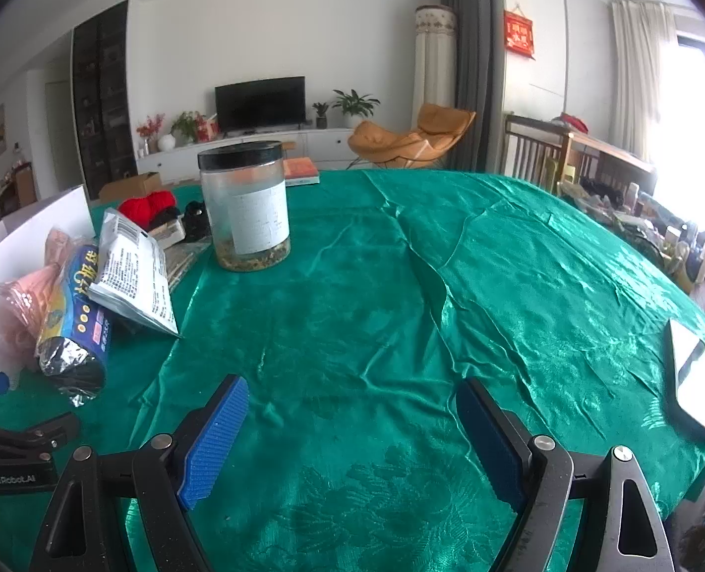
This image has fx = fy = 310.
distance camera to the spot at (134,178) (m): 2.3
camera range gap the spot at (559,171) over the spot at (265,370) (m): 1.4
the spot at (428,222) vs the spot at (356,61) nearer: spot at (428,222)
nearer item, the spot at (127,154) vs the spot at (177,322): spot at (177,322)
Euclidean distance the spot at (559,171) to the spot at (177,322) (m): 2.2
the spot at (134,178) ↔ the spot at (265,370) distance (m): 3.1
